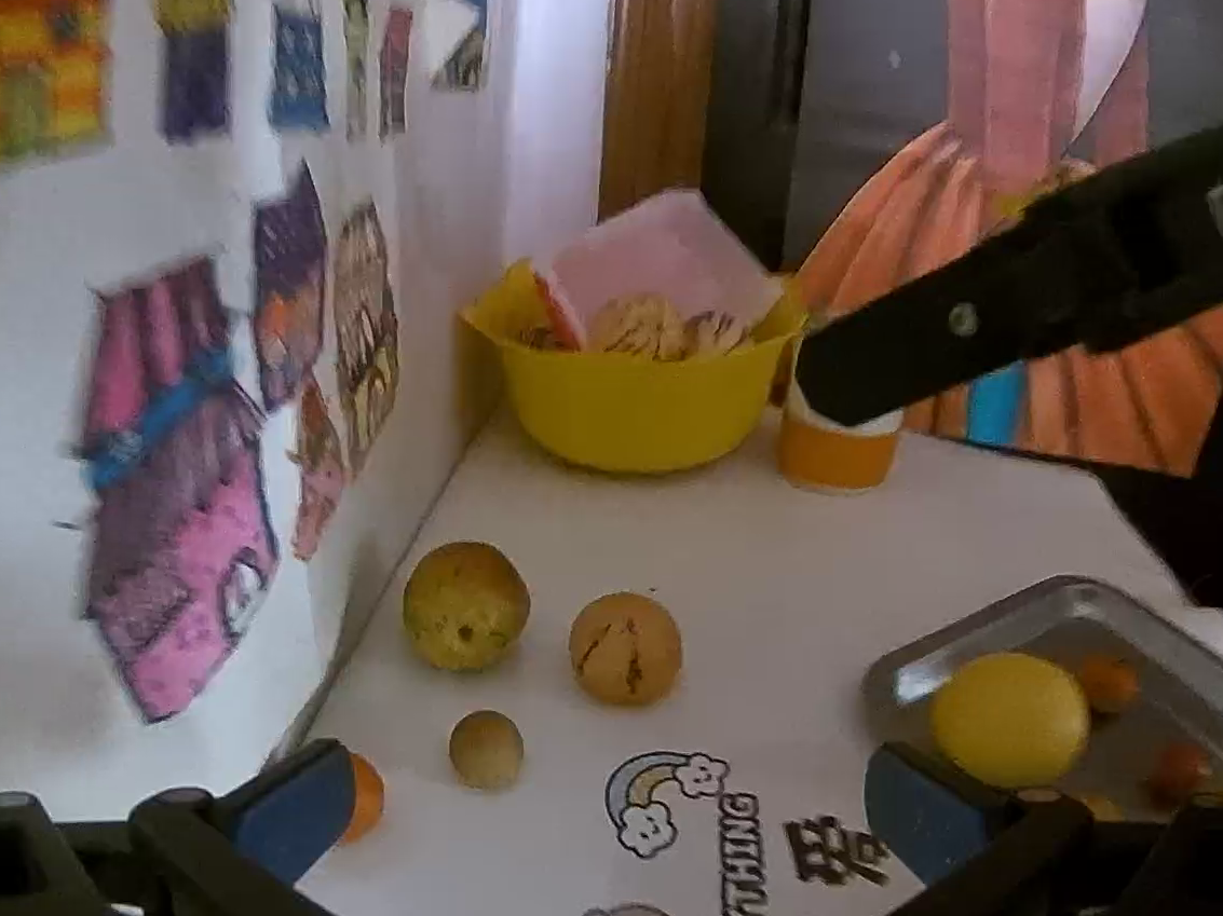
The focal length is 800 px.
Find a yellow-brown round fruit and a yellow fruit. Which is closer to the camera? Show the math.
Yellow-brown round fruit: at (469, 605), depth ≈ 30.4 cm
Yellow fruit: at (1008, 718), depth ≈ 26.4 cm
Depths: 26.4 < 30.4
Closer to the camera: yellow fruit
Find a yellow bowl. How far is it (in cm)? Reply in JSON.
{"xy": [600, 410], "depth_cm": 44.2}
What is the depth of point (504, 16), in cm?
44.6
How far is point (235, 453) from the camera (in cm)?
19.8
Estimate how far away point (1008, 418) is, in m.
0.824
